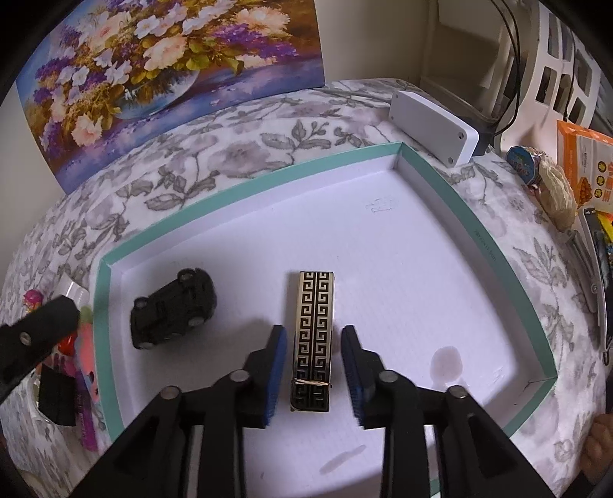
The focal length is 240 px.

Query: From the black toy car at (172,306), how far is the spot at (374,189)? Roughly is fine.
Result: Roughly 18 cm in a straight line.
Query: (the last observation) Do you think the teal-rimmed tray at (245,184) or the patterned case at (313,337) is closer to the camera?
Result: The patterned case is the nearer one.
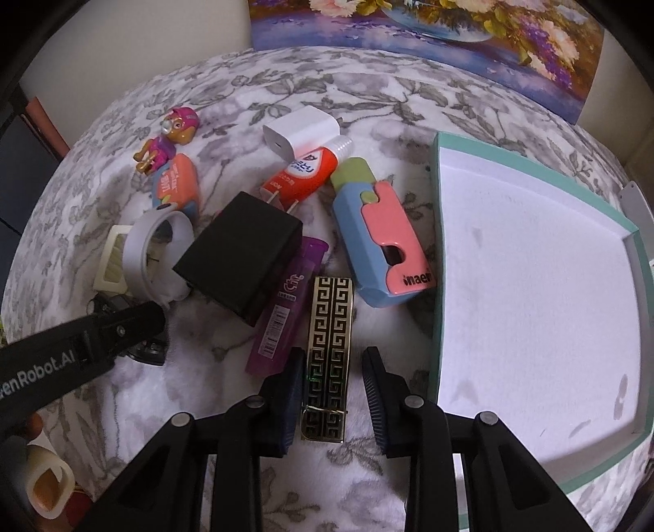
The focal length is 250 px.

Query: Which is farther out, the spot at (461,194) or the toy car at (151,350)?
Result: I'd go with the spot at (461,194).
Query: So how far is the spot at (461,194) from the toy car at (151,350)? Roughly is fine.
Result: About 22 cm apart.
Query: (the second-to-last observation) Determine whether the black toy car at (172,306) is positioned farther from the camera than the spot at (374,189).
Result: Nope
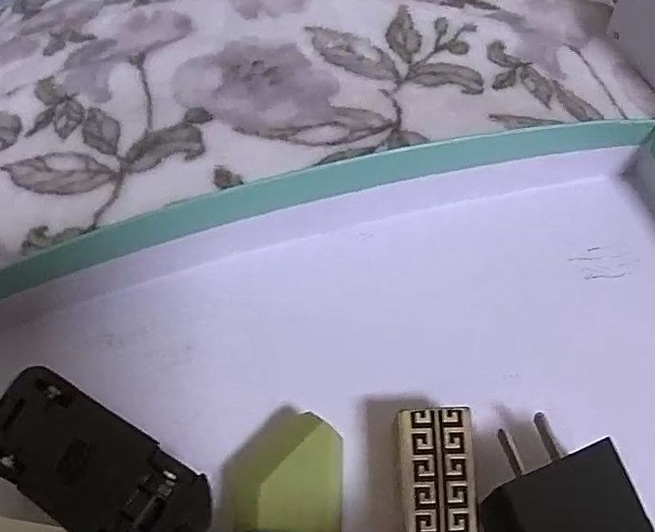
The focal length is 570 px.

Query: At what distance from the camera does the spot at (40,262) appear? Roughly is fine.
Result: I'd say 17 cm.
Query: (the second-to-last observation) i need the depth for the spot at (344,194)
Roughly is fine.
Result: Its depth is about 12 cm.
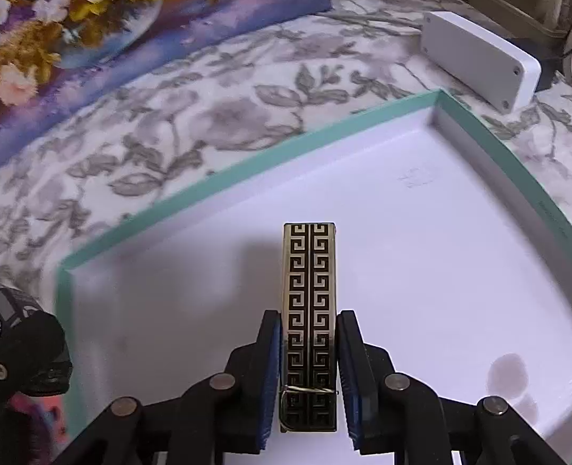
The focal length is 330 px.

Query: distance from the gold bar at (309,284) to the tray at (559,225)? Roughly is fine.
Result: Straight line: 14 cm.
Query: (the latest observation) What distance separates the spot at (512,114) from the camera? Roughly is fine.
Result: Somewhere near 20 cm.
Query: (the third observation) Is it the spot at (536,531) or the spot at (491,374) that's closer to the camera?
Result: The spot at (536,531) is in front.
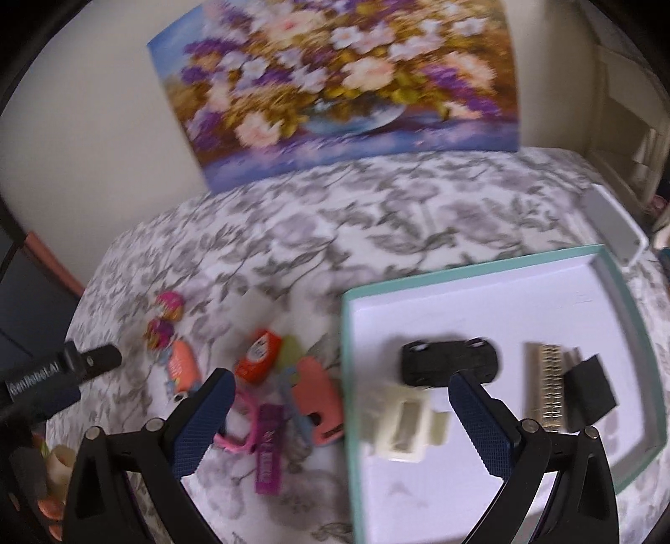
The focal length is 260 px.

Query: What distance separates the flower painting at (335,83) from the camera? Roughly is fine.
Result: 29 cm from the camera.
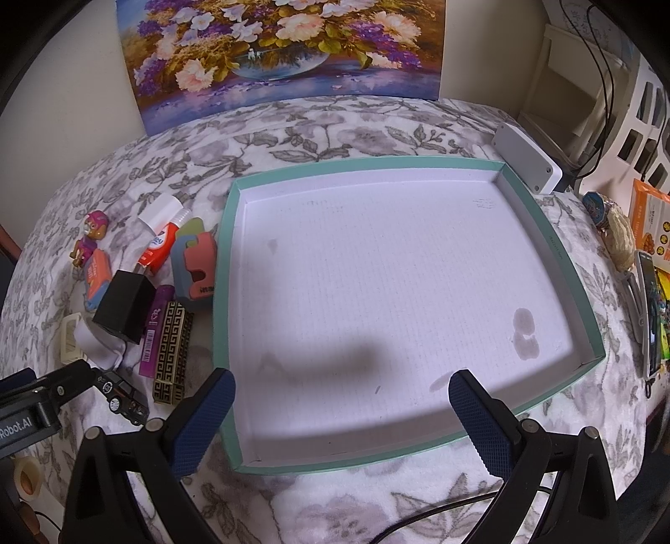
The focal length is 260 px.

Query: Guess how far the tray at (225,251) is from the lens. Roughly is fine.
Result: Maybe 18 cm.
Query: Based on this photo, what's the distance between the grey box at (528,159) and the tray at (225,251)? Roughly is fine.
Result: ~36 cm
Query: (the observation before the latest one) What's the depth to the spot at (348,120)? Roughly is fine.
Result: I'd estimate 33 cm.
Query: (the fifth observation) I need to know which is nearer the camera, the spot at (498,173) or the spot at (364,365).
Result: That's the spot at (364,365).
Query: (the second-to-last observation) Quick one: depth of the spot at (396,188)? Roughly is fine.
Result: I'd estimate 31 cm.
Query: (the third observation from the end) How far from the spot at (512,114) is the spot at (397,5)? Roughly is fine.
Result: About 23 cm.
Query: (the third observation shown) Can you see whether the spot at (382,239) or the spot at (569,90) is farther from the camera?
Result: The spot at (569,90) is farther.
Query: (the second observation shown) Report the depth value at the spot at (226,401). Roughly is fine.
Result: 12 cm.
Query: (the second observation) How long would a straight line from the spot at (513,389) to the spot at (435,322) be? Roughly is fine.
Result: Somewhere around 7 cm.
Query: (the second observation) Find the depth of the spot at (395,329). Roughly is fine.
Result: Maybe 13 cm.
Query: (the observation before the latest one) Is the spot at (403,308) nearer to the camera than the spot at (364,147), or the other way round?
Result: The spot at (403,308) sits closer.
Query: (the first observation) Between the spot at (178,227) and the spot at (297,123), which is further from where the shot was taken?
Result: The spot at (297,123), it's more distant.
